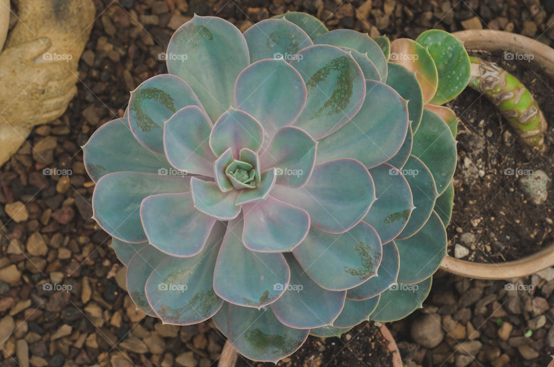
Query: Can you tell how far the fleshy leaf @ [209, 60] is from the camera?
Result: 0.412 meters.
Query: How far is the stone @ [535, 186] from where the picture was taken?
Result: 0.545 meters.
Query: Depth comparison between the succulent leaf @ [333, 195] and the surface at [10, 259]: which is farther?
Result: The surface at [10, 259].
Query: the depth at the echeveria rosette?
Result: 0.408 meters.
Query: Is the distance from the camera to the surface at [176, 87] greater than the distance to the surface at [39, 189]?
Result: No.
